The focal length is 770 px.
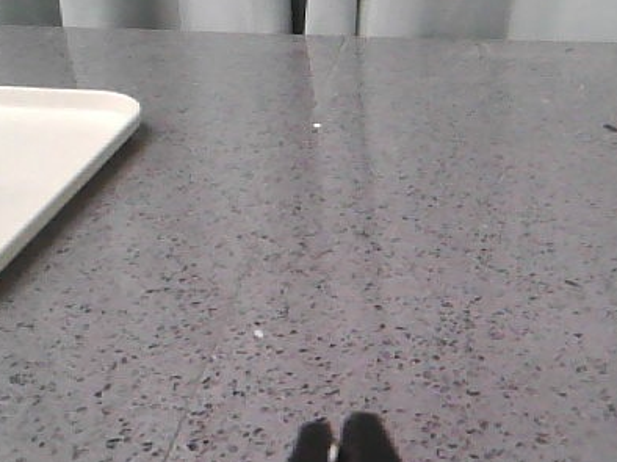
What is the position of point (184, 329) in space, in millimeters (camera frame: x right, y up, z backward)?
(-42, -34, -263)

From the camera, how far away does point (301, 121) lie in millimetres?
443

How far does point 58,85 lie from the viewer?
0.50 metres

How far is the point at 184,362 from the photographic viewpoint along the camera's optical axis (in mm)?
246

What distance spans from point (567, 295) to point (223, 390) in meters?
0.13

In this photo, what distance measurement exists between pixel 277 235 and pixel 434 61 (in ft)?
0.89

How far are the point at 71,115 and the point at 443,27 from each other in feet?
1.02

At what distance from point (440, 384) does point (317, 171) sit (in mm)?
168

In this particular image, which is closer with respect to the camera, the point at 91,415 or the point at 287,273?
the point at 91,415

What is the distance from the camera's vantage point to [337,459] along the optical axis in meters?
0.10

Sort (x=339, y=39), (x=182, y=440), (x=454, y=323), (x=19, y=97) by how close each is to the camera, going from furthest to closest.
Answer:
1. (x=339, y=39)
2. (x=19, y=97)
3. (x=454, y=323)
4. (x=182, y=440)

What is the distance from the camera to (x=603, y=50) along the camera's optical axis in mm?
563

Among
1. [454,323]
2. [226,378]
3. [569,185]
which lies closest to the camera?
[226,378]

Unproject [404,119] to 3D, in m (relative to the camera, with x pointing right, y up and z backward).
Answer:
(0.055, 0.064, -0.443)

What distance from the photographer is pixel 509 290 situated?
28.0 cm

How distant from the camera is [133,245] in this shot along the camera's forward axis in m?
0.32

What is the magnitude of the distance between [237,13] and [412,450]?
0.47 m

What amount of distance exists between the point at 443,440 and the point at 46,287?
158 millimetres

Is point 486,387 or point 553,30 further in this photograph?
point 553,30

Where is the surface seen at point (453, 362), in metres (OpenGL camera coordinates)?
(0.046, -0.042, -0.243)

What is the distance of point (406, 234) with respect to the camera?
12.62 inches

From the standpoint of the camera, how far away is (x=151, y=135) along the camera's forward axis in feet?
1.39

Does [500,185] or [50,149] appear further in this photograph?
[50,149]
